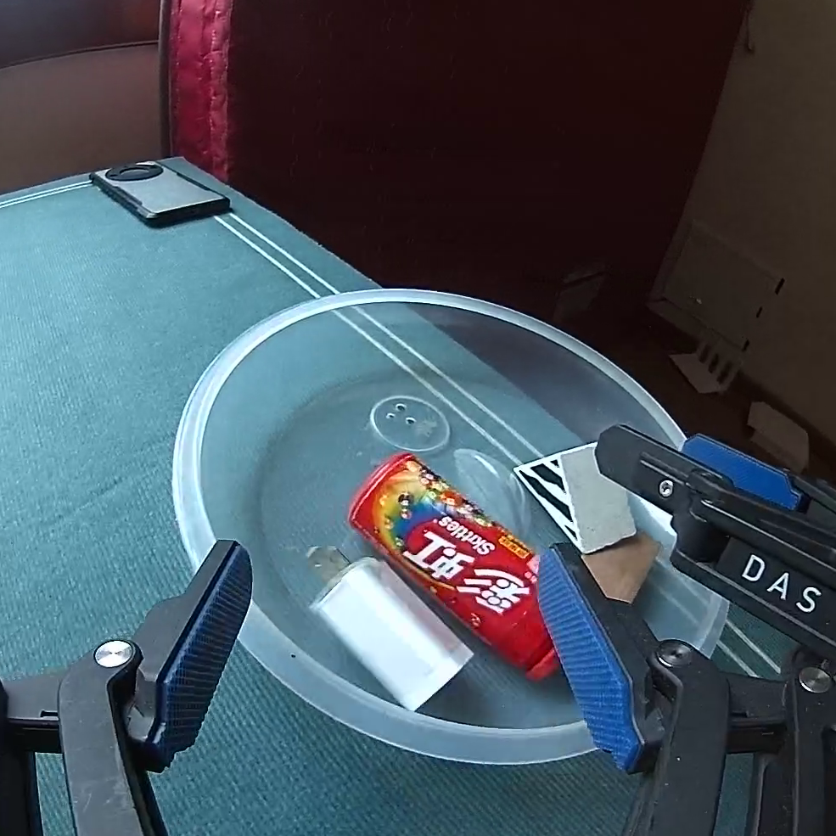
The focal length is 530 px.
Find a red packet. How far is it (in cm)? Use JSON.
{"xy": [434, 534], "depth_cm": 17.1}
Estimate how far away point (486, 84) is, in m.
0.610
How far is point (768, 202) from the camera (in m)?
1.370
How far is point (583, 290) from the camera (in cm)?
122.8
